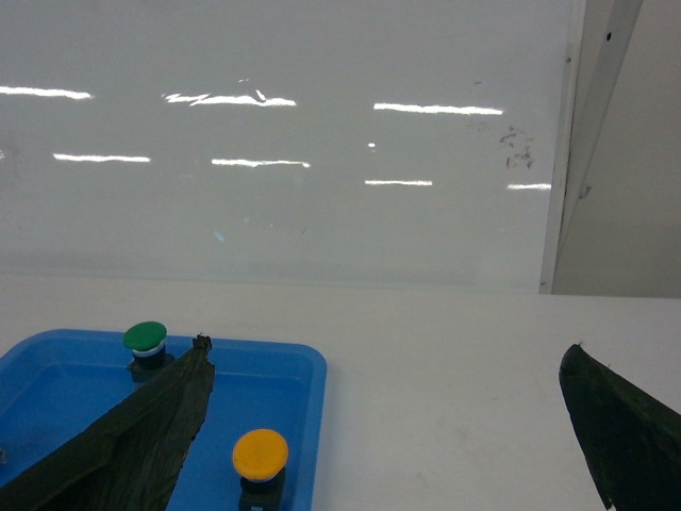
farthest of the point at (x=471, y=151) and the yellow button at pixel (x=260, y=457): point at (x=471, y=151)
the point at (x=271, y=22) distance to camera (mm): 559
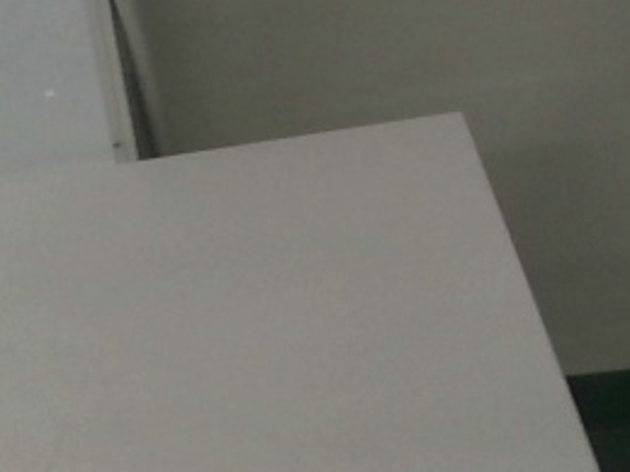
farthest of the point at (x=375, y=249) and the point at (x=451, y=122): point at (x=451, y=122)
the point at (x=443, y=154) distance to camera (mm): 694
